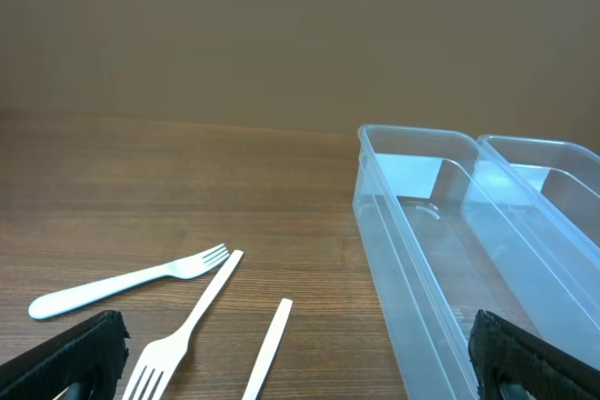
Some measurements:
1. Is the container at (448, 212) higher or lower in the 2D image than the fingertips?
The container at (448, 212) is higher in the 2D image.
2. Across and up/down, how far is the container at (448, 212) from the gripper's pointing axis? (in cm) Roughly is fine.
To center the container at (448, 212) on the tool axis, the gripper moves 18 cm right and 14 cm down.
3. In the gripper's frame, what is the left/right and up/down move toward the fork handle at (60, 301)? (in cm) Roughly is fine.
Move the gripper 19 cm left and 12 cm down.
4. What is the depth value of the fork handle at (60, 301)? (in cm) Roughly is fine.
About 28 cm from the camera.
